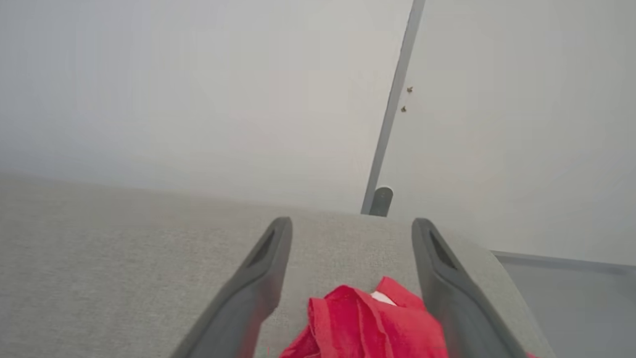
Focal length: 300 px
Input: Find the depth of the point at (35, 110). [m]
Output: It's 0.527 meters away.
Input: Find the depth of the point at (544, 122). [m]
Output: It's 0.627 meters away.
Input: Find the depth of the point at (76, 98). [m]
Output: It's 0.519 meters away.
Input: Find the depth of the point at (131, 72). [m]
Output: It's 0.499 meters away.
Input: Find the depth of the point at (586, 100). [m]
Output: It's 0.591 meters away.
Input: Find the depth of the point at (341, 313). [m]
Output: It's 0.246 meters away.
